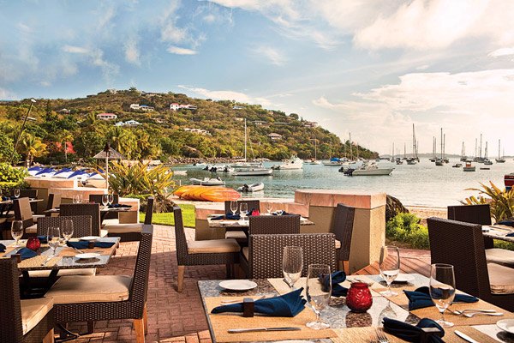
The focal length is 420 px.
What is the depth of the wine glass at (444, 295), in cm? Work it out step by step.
Edges: (442, 263), (442, 327)
Physical span ≈ 24.2 cm
Span in the image = 327 - 263 = 64 px
Depth = focal length * physical span / span in the image = 420 * 24.2 / 64 = 158.8 cm
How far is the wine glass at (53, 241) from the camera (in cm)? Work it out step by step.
Edges: (53, 226), (53, 256)
Physical span ≈ 23.3 cm
Span in the image = 256 - 226 = 30 px
Depth = focal length * physical span / span in the image = 420 * 23.3 / 30 = 326.2 cm
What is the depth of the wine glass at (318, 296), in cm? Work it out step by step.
Edges: (318, 264), (318, 329)
Physical span ≈ 24.5 cm
Span in the image = 329 - 264 = 65 px
Depth = focal length * physical span / span in the image = 420 * 24.5 / 65 = 158.3 cm
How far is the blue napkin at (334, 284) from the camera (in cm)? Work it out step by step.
Edges: (318, 276), (346, 276)
Physical span ≈ 14.0 cm
Span in the image = 346 - 318 = 28 px
Depth = focal length * physical span / span in the image = 420 * 14.0 / 28 = 210.0 cm
